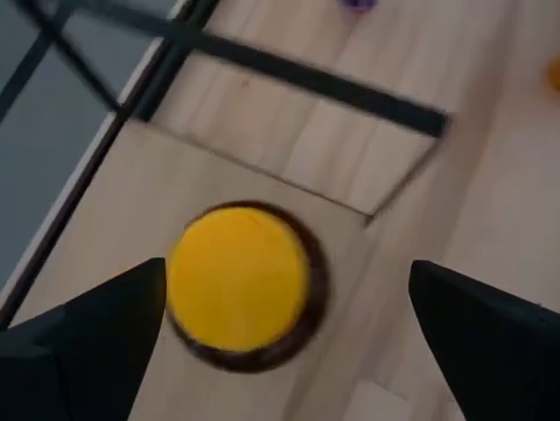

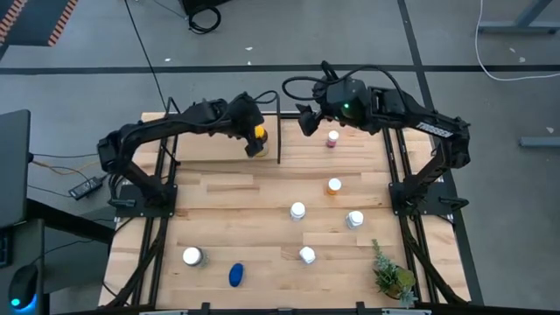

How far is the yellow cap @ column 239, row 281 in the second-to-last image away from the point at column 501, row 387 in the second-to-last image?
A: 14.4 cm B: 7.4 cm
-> B
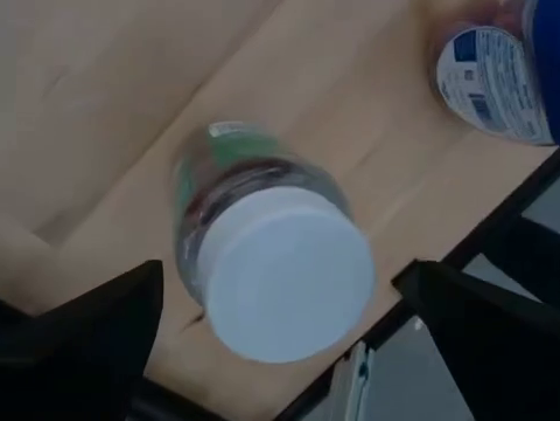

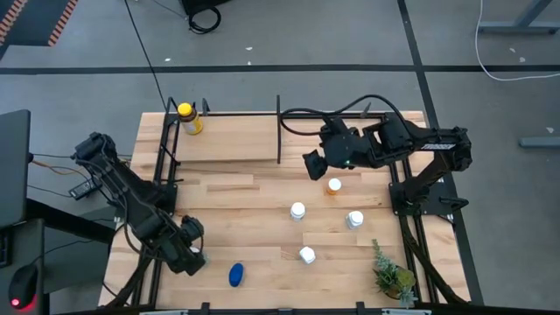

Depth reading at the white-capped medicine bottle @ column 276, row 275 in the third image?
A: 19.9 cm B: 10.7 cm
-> B
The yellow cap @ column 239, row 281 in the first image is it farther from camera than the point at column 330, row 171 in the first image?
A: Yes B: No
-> B
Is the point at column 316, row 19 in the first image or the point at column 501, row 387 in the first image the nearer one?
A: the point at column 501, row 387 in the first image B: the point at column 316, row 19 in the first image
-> A
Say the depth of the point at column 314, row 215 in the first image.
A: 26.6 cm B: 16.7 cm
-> A
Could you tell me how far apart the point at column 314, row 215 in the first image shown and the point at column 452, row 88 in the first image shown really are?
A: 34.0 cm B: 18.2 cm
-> B
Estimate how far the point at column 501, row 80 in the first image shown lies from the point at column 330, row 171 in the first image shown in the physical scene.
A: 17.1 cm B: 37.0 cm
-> A
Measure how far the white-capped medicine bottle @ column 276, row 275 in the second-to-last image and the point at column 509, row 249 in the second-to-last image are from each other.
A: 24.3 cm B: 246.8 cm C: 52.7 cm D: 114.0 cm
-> A
